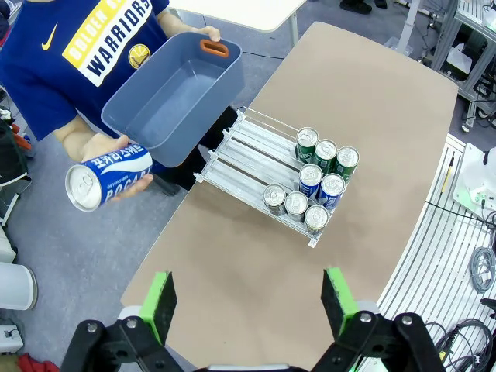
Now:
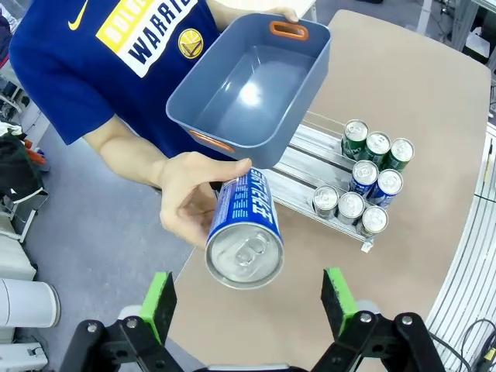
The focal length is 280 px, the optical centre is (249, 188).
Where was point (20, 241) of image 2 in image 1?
[2, 224]
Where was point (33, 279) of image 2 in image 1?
[13, 262]
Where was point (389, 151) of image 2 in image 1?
[335, 157]
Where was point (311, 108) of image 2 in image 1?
[275, 114]
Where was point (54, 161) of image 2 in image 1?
[40, 147]
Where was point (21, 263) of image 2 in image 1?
[2, 246]
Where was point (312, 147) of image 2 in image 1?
[272, 150]
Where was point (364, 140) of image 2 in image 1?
[313, 146]
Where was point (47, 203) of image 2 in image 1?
[30, 188]
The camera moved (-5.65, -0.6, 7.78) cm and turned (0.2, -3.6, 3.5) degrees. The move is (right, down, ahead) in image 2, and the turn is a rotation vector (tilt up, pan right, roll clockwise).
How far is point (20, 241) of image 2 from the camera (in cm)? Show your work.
Match in image 1: (2, 224)
Lens distortion: too large to triangulate
Depth by eye: about 195.6 cm
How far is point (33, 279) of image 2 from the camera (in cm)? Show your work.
Match in image 1: (13, 262)
Lens distortion: too large to triangulate
Depth by eye: about 184.1 cm
